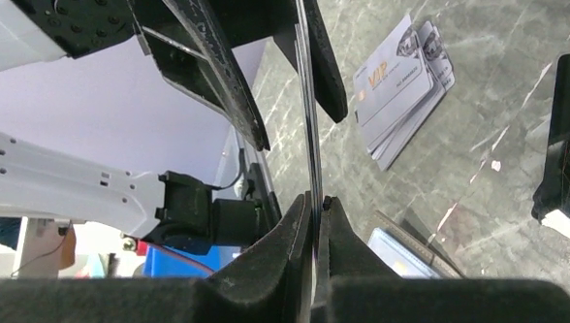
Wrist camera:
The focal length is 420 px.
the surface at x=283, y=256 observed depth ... 9.1 centimetres
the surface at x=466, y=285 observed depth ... 3.2 centimetres
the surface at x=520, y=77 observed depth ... 21.8 centimetres
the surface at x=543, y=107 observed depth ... 20.2 centimetres
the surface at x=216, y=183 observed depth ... 89.3 centimetres
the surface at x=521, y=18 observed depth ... 22.2 centimetres
